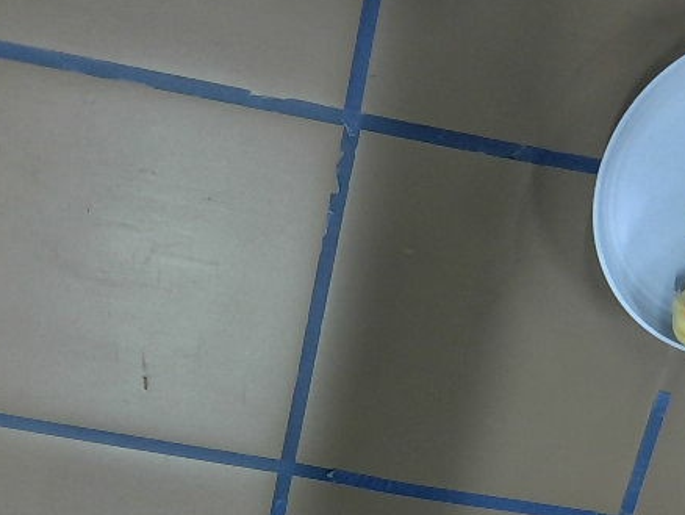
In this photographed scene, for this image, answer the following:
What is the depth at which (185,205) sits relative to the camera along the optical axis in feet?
1.505

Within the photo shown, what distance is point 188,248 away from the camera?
465 millimetres

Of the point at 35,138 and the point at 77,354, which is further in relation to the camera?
the point at 77,354

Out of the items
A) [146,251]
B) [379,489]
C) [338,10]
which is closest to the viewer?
[338,10]

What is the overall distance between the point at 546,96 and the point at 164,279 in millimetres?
265

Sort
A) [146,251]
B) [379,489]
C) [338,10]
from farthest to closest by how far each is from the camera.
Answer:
[379,489] > [146,251] > [338,10]

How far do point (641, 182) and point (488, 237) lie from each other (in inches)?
3.90

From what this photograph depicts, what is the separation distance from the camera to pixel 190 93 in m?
0.444

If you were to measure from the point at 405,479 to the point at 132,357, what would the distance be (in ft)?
0.669

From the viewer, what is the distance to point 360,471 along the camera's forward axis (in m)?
0.498

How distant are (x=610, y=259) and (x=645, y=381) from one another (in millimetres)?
99

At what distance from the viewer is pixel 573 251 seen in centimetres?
46.3

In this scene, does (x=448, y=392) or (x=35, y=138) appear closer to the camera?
(x=35, y=138)

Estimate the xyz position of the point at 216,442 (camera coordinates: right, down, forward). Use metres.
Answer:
(-0.086, 0.126, 0.494)

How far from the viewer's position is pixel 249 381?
48.5 cm

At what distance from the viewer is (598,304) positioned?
1.543 feet

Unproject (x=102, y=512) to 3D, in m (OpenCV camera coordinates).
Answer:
(-0.168, 0.179, 0.507)

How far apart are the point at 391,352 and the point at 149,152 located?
0.656ft

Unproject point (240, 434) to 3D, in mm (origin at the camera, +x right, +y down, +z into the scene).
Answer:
(-70, 121, 493)

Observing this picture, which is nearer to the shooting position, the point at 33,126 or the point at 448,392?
the point at 33,126

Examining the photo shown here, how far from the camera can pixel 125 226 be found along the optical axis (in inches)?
18.20

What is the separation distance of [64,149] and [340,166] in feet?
0.554

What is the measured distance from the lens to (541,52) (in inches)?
17.14
